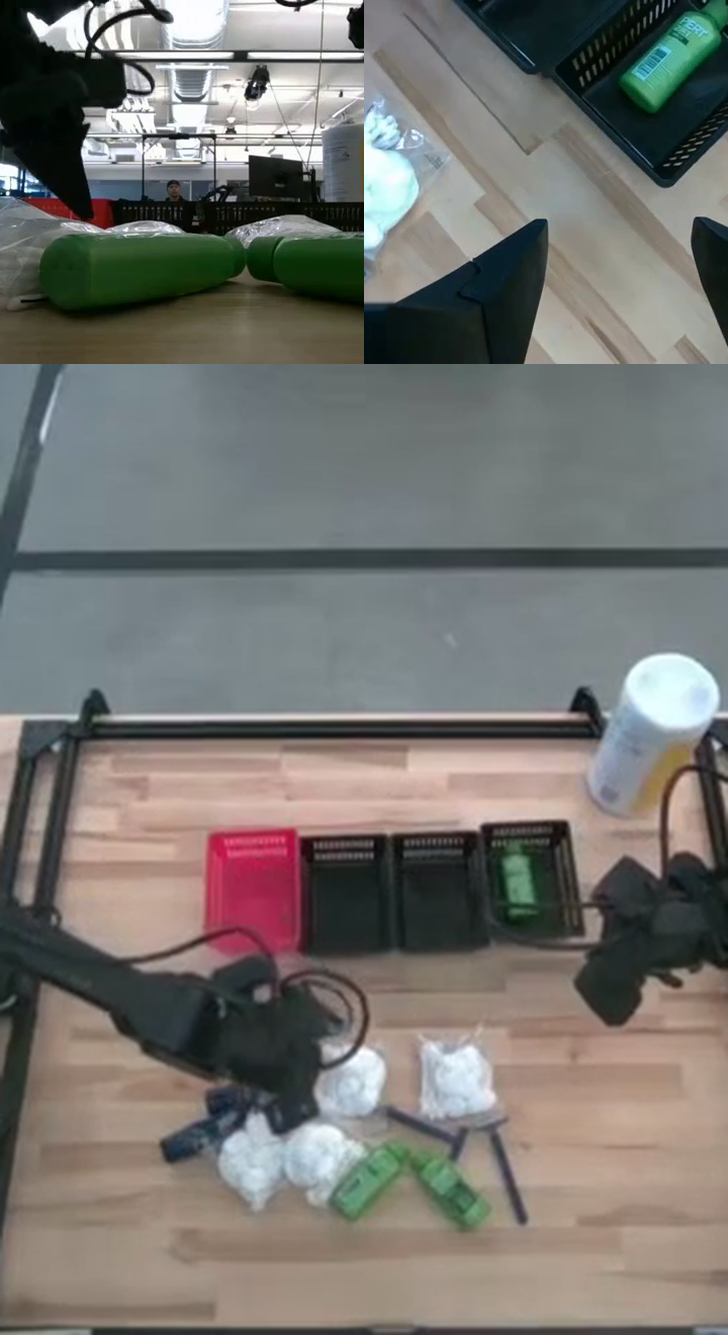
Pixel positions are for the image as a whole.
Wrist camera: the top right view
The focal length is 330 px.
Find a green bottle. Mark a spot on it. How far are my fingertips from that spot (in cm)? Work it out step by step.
Where the fingertips would meet: at (628, 239), depth: about 10.9 cm
Green bottle: at (671, 59), depth: about 24.5 cm
Forward = object depth - fingertip depth = 24.5 - 10.9 = 13.6 cm
Right of the fingertips: about 4.6 cm
Down from the fingertips: about -11.1 cm
Distance = sqrt(forward^2 + right^2 + down^2) = sqrt(13.6^2 + 4.6^2 + (-11.1)^2) = 18.1 cm
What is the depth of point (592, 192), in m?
0.275
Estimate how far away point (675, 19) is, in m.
0.275
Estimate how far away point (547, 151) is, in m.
0.272
